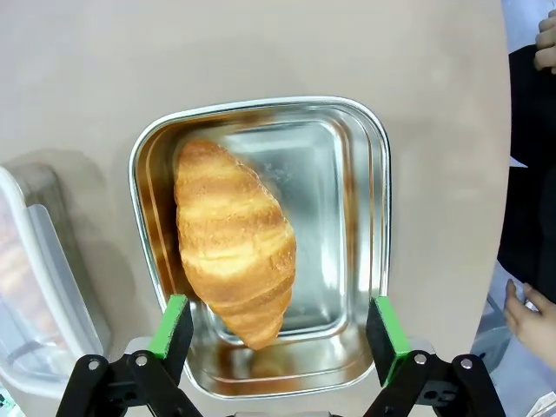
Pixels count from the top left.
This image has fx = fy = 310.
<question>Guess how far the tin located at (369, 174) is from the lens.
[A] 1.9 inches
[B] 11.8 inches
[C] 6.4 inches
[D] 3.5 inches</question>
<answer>[C]</answer>
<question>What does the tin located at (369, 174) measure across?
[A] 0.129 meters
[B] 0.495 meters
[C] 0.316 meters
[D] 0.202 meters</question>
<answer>[A]</answer>
